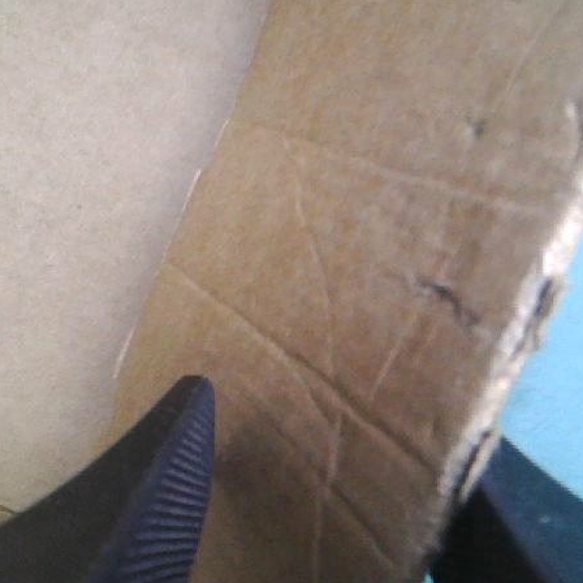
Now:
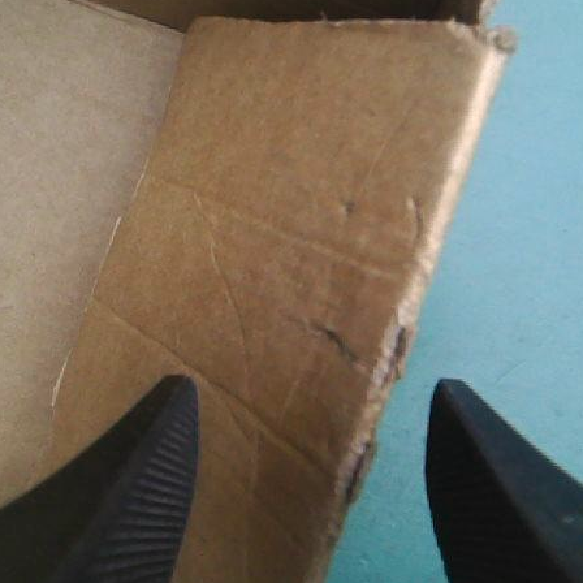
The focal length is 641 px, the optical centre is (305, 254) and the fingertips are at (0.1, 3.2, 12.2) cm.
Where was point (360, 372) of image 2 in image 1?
[482, 338]
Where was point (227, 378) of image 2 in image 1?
[306, 347]
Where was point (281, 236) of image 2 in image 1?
[384, 174]
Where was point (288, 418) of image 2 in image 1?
[380, 396]
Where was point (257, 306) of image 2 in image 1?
[348, 261]
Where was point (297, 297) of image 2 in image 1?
[400, 247]
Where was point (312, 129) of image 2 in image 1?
[434, 35]
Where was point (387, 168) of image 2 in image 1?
[537, 68]
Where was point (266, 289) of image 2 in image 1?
[360, 240]
